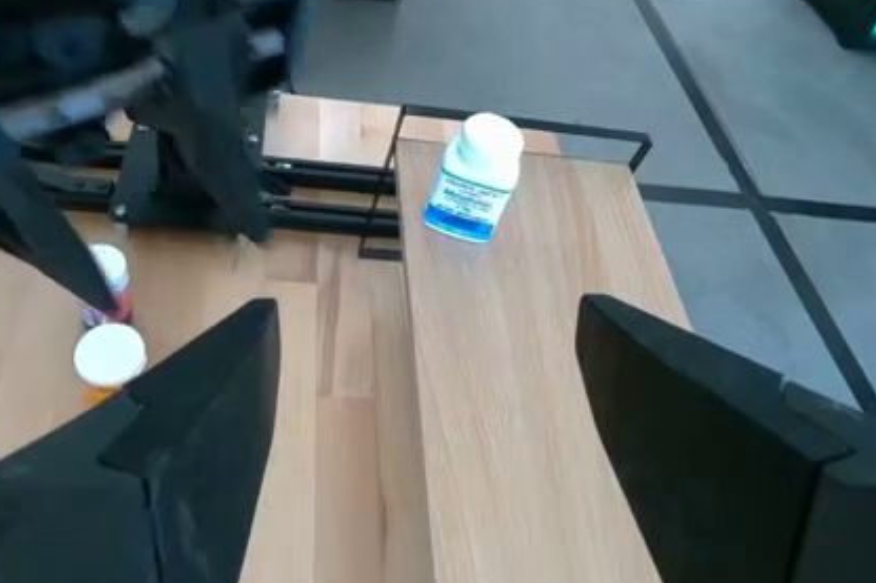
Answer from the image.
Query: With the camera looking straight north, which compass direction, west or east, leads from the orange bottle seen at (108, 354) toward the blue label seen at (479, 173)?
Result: east
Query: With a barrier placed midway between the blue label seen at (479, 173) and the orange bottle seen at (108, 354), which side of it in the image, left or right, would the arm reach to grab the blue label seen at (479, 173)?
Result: right
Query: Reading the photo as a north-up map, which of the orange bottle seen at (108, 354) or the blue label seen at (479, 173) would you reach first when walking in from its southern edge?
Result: the orange bottle
